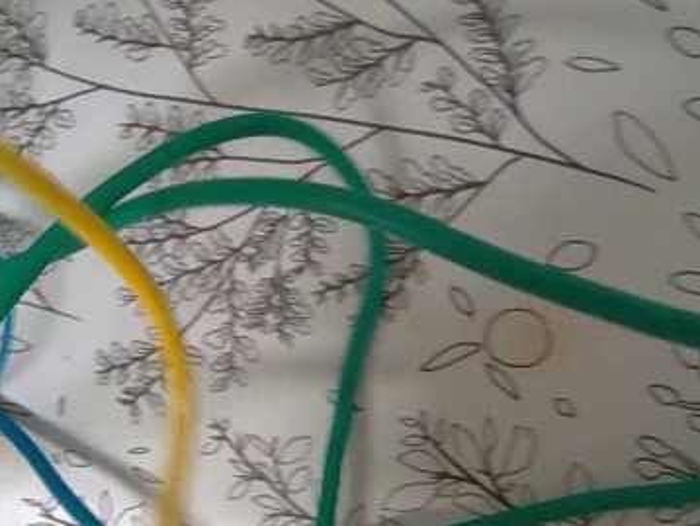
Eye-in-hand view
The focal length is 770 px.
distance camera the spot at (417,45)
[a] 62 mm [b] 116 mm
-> [b]
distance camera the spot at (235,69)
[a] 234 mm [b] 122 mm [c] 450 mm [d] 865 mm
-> [b]
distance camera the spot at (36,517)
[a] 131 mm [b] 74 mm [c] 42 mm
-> [a]
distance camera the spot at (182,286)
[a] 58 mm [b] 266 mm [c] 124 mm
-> [c]
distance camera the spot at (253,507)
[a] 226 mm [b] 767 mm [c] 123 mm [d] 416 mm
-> [c]
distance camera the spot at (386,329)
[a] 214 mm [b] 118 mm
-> [b]
